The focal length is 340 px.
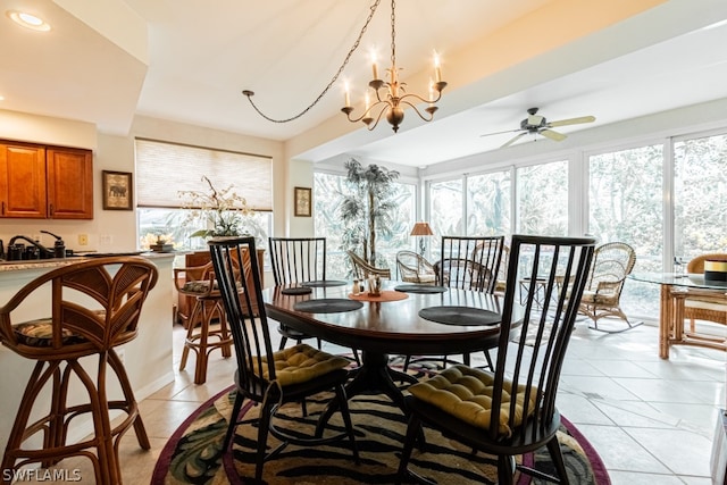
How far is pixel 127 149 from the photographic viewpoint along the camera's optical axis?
407 cm

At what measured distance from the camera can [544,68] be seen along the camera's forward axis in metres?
2.46

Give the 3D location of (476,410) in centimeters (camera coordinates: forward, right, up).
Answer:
(122, 40, -60)

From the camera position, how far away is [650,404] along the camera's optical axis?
7.56 ft

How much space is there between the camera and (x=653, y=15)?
1.84m

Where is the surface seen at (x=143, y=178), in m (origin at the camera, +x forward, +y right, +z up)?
(4.22, -2.71, 0.78)

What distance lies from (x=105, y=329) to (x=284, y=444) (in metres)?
0.93

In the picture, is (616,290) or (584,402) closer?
(584,402)

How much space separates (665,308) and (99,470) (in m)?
4.24

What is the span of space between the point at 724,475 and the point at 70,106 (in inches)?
197

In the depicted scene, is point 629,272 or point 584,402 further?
point 629,272

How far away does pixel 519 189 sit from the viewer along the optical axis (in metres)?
5.75

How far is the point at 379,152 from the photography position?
612cm

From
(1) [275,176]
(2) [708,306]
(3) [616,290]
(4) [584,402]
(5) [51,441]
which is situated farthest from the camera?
(1) [275,176]

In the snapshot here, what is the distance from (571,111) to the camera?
4145 mm

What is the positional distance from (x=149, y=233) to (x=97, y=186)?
0.76 meters

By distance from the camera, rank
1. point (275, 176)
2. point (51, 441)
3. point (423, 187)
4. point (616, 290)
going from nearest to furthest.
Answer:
point (51, 441)
point (616, 290)
point (275, 176)
point (423, 187)

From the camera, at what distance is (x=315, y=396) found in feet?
7.77

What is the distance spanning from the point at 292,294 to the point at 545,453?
64.0 inches

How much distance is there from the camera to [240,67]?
3029mm

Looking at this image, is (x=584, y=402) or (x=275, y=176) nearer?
(x=584, y=402)

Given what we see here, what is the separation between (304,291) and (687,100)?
15.4 feet

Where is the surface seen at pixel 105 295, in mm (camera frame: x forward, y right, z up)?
(1397, -1054, -218)
